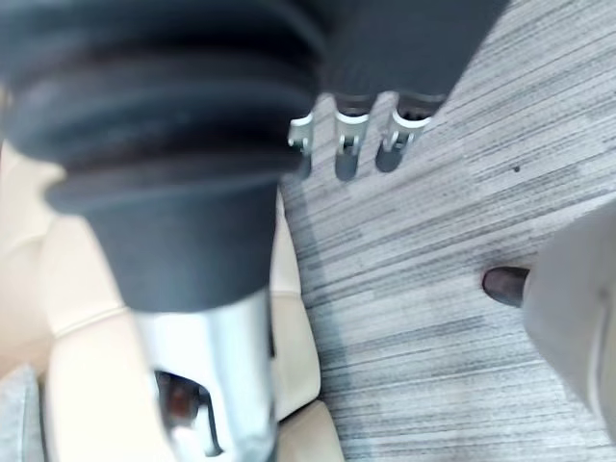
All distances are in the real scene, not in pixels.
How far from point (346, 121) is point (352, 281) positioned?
20.51 inches

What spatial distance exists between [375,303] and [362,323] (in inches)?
2.06

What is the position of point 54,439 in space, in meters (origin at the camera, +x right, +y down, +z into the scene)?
(-0.355, 0.287, 0.410)

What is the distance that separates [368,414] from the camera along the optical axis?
22.95 inches

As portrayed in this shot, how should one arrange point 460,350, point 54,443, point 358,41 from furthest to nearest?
point 460,350
point 54,443
point 358,41

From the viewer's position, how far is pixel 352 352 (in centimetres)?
61.5

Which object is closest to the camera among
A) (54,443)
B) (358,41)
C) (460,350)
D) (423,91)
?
(358,41)

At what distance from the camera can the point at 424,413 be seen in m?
0.532

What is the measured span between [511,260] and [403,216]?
199mm

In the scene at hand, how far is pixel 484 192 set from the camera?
52.8 centimetres

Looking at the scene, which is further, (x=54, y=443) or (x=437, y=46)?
(x=54, y=443)

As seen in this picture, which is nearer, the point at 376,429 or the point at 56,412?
the point at 56,412

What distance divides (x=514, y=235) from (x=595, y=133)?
20.2cm

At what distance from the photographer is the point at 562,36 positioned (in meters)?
0.496

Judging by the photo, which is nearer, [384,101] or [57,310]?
[57,310]

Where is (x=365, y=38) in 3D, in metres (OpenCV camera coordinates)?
(0.015, -0.045, 0.064)

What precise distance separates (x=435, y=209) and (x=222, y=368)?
0.583 meters

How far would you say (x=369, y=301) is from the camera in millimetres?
610

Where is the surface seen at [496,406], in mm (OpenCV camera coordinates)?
(330, 276, 480)

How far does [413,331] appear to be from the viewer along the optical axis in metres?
0.561

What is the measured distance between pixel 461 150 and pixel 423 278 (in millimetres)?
258

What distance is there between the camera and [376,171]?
64.1 centimetres

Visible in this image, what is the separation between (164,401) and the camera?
2.38 inches
